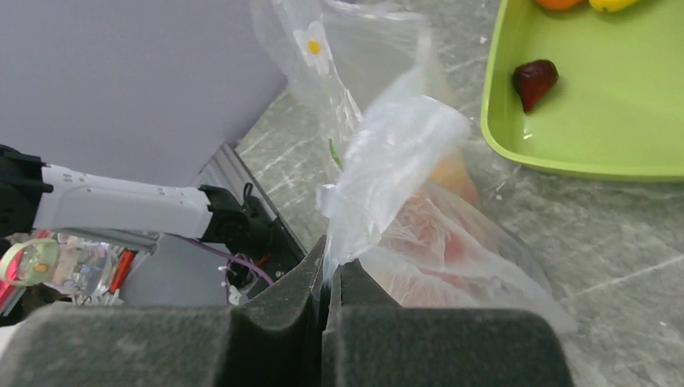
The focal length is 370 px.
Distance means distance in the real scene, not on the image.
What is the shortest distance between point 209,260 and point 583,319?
2.029ft

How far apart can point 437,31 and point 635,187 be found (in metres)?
0.38

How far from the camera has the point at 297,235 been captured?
0.64m

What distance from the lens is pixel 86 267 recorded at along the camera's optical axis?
0.86 metres

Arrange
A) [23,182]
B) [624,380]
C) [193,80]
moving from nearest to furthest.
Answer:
[624,380] → [23,182] → [193,80]

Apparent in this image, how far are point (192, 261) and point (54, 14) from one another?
47.1 cm

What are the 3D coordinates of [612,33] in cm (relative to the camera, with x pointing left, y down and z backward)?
(-34.0, -20.1, -45.6)

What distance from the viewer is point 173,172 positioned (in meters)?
0.82

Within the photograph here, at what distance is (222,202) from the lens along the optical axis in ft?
1.83

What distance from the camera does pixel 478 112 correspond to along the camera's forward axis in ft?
1.72

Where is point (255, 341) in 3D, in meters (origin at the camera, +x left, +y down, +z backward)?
(0.009, 0.016, -0.040)

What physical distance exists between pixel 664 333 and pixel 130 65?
2.712 feet

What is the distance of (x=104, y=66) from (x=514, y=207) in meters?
0.68

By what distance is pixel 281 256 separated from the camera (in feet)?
2.06

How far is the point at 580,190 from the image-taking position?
0.42 metres

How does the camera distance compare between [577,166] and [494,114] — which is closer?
[577,166]

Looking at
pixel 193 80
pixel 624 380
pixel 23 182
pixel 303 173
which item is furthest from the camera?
pixel 193 80

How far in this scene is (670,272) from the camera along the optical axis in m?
0.35

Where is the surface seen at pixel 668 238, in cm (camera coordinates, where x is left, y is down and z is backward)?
(-32.7, 4.5, -36.1)

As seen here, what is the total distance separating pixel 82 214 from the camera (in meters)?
0.43

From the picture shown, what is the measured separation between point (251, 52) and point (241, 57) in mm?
24

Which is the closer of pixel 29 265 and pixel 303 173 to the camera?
pixel 303 173

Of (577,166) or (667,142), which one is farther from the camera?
(667,142)
